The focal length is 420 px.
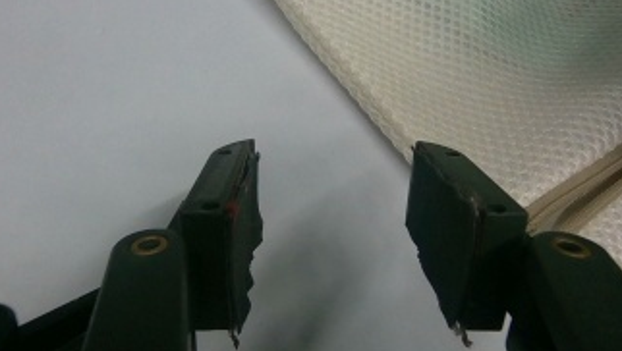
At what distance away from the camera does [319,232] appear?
131 millimetres

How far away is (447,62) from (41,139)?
150mm

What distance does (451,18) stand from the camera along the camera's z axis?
17.6 centimetres

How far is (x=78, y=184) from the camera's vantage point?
126 mm

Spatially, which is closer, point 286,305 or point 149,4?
point 286,305

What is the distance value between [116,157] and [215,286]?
0.258 feet

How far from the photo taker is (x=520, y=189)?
5.67 inches

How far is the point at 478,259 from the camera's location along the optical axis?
0.073 meters

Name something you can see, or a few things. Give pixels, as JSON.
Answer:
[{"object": "mesh bag", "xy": [466, 26]}]

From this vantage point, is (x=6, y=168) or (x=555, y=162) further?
(x=555, y=162)

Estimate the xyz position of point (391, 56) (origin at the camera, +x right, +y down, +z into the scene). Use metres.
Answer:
(0.031, -0.047, 0.165)

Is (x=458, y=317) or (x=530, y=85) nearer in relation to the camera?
(x=458, y=317)

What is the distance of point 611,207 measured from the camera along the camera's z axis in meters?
0.149

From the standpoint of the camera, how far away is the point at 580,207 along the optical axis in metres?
0.149

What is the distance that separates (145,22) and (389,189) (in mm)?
116

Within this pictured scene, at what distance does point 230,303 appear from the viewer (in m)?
0.075

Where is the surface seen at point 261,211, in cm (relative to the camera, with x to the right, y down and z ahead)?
(-1.6, 1.1, 13.2)

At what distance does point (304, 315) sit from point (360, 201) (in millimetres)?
41
